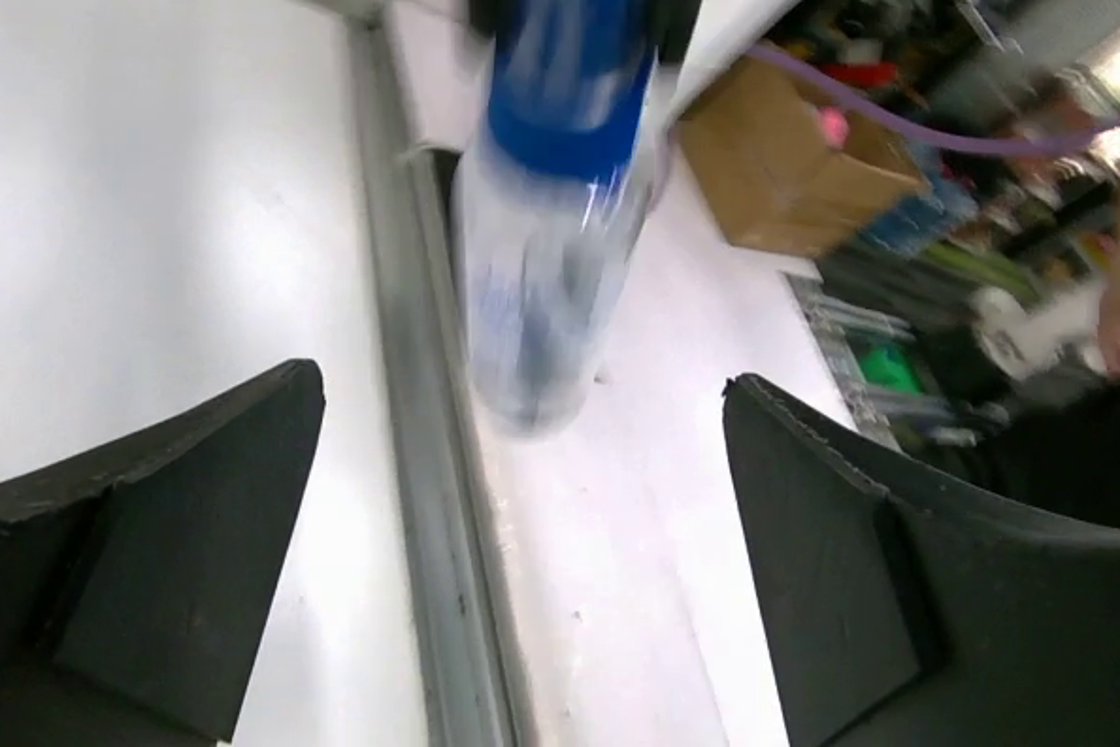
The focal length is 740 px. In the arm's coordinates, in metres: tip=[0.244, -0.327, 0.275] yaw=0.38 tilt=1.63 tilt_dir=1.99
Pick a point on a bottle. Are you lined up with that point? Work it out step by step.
Bottle: pixel (559, 163)
Spot straight below the gripper: (184, 693)
Gap right in the image ≈ -0.024 m (as if seen from straight overhead; perspective puts the point's pixel right of the landing spot)
Gap up in the image ≈ -0.001 m
Image right, in the arm's axes = (cos(yaw), sin(yaw)) = (cos(0.38), sin(0.38)) = (0.929, 0.371)
Image up, in the arm's axes = (-sin(yaw), cos(yaw)) = (-0.371, 0.929)
Move = gap right * image right + gap up * image up = -0.024 * (0.929, 0.371) + (-0.001) * (-0.371, 0.929) = (-0.022, -0.010) m
Target = tip + move = (0.244, -0.327) + (-0.022, -0.010) = (0.222, -0.337) m
Length of the move = sqrt((-0.022)^2 + (-0.010)^2) = 0.024 m
Lined up (within 0.02 m)? 0.024 >= 0.02, so no
